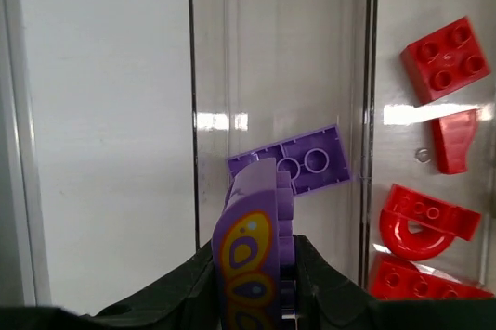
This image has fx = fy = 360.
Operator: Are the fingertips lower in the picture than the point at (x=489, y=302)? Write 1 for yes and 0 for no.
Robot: 0
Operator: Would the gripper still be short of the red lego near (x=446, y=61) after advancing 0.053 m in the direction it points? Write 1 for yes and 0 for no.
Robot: 1
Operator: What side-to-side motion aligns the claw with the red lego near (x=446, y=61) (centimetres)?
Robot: right 9.1 cm
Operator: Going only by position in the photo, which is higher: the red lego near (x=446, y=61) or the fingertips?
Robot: the red lego near (x=446, y=61)
